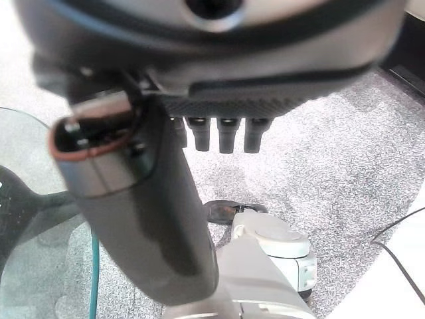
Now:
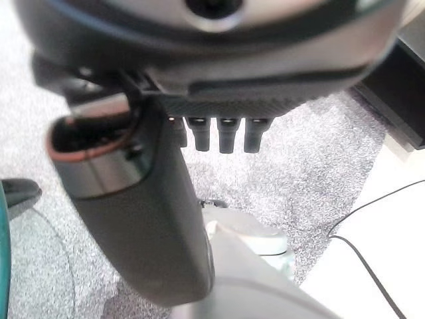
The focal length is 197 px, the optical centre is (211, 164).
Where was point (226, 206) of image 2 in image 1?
[266, 210]
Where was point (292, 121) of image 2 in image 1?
[334, 122]
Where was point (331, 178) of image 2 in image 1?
[382, 180]
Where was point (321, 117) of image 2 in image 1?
[367, 114]
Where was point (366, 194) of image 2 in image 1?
[424, 196]
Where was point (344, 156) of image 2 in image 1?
[396, 155]
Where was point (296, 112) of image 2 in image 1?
[338, 111]
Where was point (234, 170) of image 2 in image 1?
[273, 174]
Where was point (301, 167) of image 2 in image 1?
[346, 169]
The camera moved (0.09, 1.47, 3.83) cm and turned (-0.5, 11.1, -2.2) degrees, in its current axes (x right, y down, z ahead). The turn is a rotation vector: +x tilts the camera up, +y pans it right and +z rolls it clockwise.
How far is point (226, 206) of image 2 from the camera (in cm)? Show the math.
Same point in image 1: (266, 210)
Lens distortion: small
With the camera's turn undone = (266, 210) rotated by (0.5, -11.1, 2.2) degrees = (225, 208)
Shift in y = 208 - 206 = 2 px, too small to triangulate
Depth by eye ≈ 56.5 cm
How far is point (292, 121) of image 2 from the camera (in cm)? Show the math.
Same point in image 1: (334, 122)
Lens distortion: small
With the camera's turn undone = (334, 122) rotated by (0.5, -11.1, 2.2) degrees = (288, 128)
Shift in y = 128 - 121 = 7 px, too small to triangulate
Depth by eye ≈ 63.4 cm
